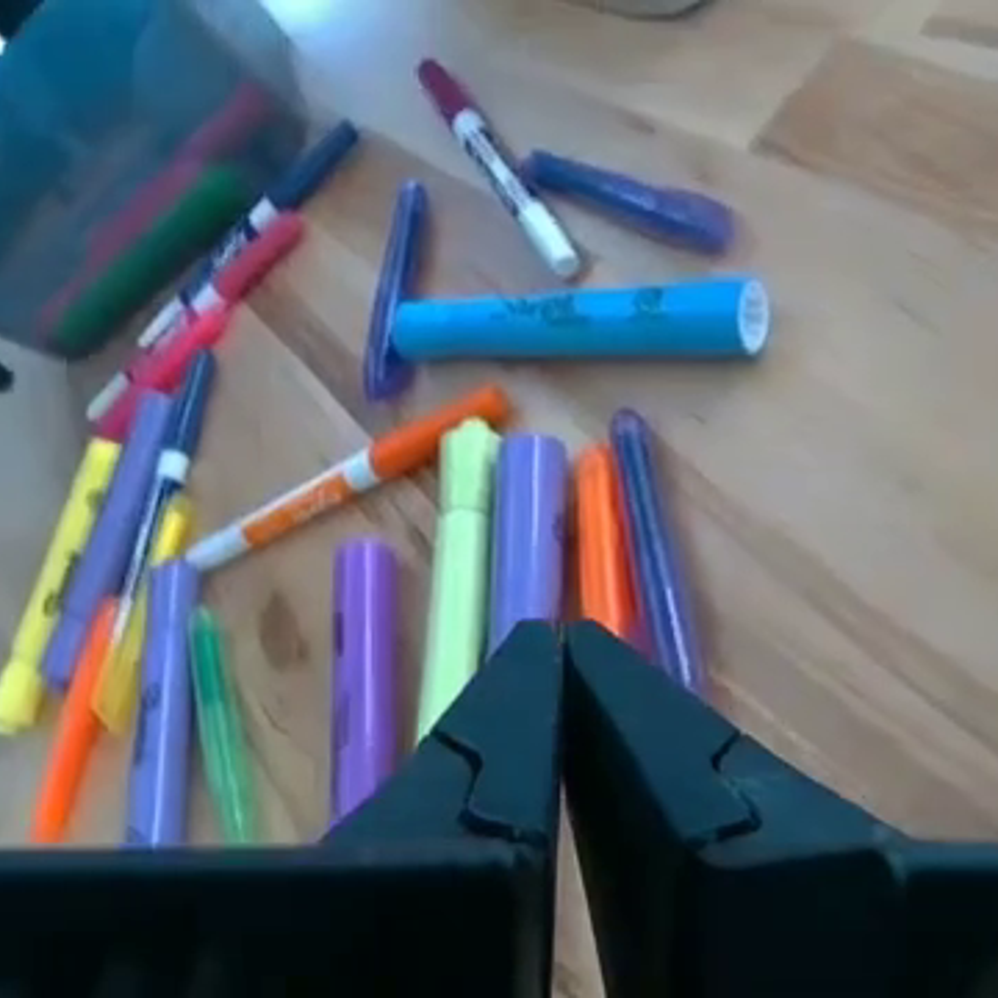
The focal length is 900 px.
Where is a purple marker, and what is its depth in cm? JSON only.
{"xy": [95, 572], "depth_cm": 34.3}
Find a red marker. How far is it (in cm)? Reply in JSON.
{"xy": [442, 84], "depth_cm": 33.3}
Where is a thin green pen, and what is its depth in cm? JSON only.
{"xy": [220, 724], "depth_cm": 27.7}
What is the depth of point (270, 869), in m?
0.035
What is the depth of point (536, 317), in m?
0.250
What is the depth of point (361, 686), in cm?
23.9
